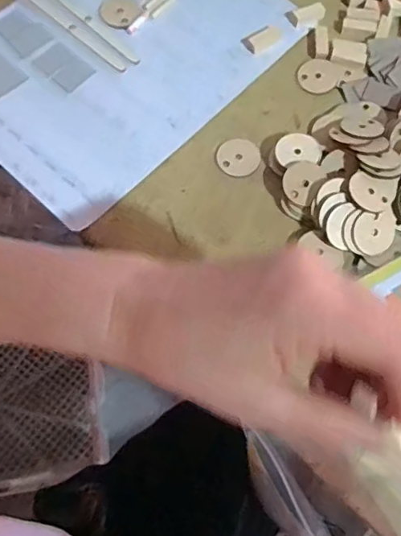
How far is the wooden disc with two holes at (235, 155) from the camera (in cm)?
42.3
